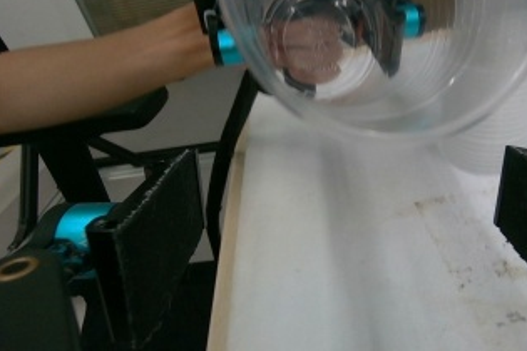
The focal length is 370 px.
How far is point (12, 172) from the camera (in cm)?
158.0
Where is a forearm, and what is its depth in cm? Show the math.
Pixel: (46, 86)
Edge pixels: (73, 42), (90, 115)
Apparent size = √((90 − 73)² + (115 − 42)²) = 75 px
Physical size ≈ 7.4 cm
Depth = focal length × physical size ÷ apparent size = 370 × 7.4 ÷ 75 = 36.5 cm
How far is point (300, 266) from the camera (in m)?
0.248
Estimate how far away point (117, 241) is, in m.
0.062
